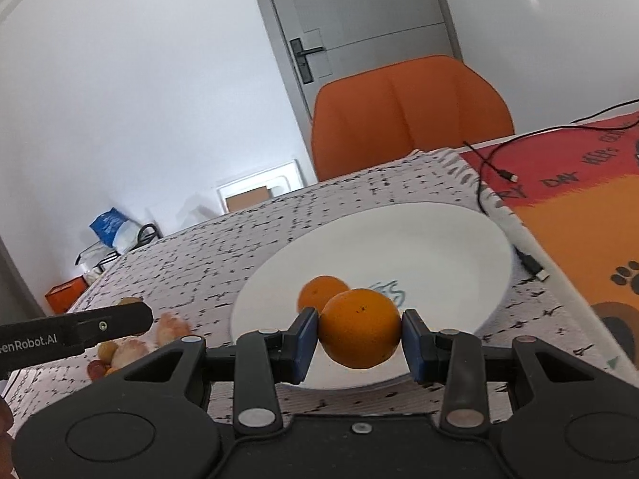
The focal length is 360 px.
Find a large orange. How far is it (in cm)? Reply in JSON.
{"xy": [359, 328], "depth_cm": 11.6}
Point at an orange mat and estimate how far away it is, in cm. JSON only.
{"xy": [638, 231], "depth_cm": 24.7}
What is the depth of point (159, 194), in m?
1.792
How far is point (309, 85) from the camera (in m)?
1.619
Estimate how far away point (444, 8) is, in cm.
148.2
